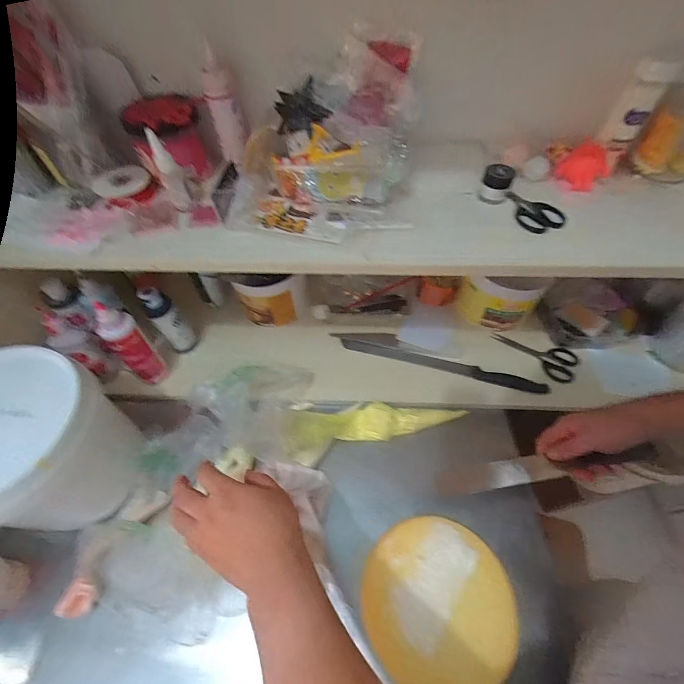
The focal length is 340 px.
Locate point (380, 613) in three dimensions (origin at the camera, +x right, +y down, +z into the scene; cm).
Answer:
(4.7, 33.1, 40.9)

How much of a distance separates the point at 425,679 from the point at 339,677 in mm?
253

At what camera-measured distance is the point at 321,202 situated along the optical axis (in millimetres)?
440

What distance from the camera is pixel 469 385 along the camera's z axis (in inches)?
23.02

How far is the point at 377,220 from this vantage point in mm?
418

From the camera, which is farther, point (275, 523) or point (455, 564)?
point (455, 564)

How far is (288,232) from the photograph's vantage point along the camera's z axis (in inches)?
16.53

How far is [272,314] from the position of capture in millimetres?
638

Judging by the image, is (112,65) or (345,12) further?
(112,65)

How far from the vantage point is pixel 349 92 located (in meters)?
0.421

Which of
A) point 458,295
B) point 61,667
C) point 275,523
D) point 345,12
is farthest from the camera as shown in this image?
point 458,295

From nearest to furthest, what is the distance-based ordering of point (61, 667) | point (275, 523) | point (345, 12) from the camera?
point (275, 523) → point (345, 12) → point (61, 667)

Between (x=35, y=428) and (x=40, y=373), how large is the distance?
0.226ft

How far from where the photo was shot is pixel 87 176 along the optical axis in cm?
47.3

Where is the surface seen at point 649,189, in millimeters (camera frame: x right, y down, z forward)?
(433, -215, 472)

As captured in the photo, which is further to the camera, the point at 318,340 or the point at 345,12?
the point at 318,340

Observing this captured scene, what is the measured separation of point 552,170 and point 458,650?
0.621 m

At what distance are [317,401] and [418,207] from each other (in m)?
0.347

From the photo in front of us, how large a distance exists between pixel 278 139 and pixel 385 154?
0.140 meters

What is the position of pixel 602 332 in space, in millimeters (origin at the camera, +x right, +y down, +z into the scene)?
(491, -18, 632)

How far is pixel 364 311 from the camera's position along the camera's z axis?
0.664m

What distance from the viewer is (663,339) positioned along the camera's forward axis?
585 mm

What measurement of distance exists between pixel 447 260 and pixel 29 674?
731mm
